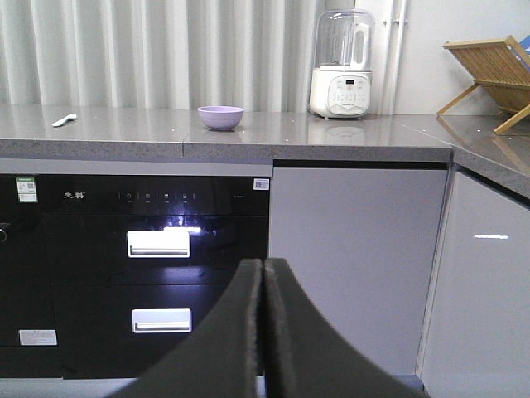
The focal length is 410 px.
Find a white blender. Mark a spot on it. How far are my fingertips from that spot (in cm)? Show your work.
Where the fingertips would meet: at (265, 288), depth ≈ 12.0 cm
White blender: at (341, 65), depth ≈ 144.4 cm
Ahead = object depth - fingertip depth = 144.4 - 12.0 = 132.4 cm
Right of the fingertips ≈ 26.6 cm
Down from the fingertips ≈ -44.9 cm
Distance = √(ahead² + right² + down²) = √(132.4² + 26.6² + (-44.9)²) = 142.3 cm
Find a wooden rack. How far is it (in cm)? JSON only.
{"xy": [490, 70], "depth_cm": 140.4}
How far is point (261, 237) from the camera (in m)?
1.129
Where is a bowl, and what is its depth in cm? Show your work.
Location: (221, 116)
Edges: (200, 118), (241, 118)
Span in the image = 241 - 200 = 41 px
True span ≈ 11.8 cm
Distance = focal length · true span / span in the image = 410 · 11.8 / 41 = 118.0 cm
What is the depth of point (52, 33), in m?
1.578
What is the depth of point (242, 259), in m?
1.132
